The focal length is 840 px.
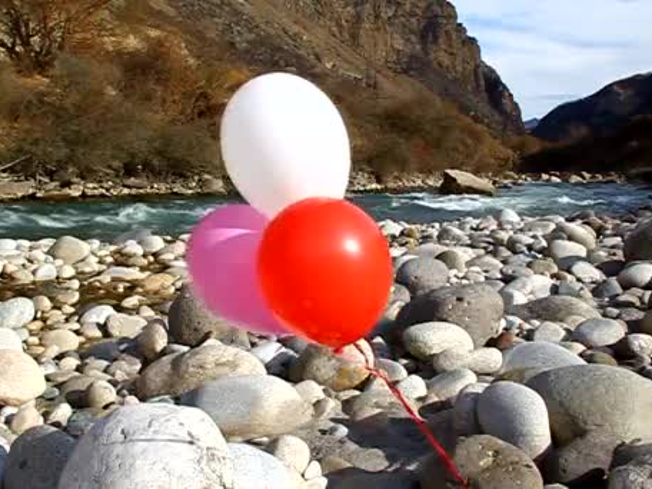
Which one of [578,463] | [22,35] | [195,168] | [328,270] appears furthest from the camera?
[22,35]

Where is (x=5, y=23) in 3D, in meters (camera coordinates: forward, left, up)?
(34.11, 13.12, 9.03)

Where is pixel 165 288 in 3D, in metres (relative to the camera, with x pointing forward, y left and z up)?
(9.03, 1.74, -0.47)

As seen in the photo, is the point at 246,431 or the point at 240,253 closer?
the point at 240,253

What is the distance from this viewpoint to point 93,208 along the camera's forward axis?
19.0 meters

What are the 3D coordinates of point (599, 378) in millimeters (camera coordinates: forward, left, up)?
(3947, -1287, -629)

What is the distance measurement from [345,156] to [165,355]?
325cm

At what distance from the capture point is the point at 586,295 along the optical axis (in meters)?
7.78

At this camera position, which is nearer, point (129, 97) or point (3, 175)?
point (3, 175)

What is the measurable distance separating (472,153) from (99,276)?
36159 millimetres

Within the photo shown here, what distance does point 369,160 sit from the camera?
114 ft

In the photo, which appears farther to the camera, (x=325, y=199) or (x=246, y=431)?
(x=246, y=431)

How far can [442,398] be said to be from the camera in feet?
15.8

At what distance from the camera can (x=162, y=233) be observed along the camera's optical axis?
14328mm

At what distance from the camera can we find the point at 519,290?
7785 millimetres

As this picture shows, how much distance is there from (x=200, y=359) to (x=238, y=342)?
1.07 meters

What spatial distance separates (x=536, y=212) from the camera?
67.8ft

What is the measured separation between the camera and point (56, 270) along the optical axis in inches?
387

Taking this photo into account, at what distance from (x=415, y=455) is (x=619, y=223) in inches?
478

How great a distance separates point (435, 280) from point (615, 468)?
466cm

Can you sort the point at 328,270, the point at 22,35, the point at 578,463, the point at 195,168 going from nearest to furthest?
the point at 328,270 → the point at 578,463 → the point at 195,168 → the point at 22,35

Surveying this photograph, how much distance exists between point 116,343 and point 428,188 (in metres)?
26.5

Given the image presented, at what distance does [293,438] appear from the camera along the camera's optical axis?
151 inches
